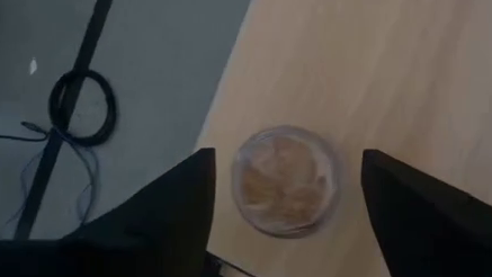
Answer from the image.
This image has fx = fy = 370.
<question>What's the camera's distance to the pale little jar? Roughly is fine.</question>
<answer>The distance between the lens and the pale little jar is 7 in.</answer>
